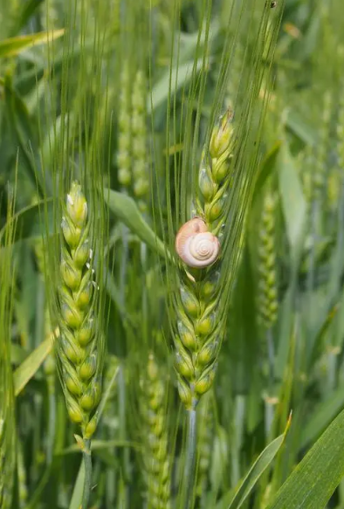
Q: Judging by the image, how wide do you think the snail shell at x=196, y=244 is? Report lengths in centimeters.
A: 1.5 centimeters
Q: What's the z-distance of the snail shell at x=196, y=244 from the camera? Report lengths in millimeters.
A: 371 millimeters
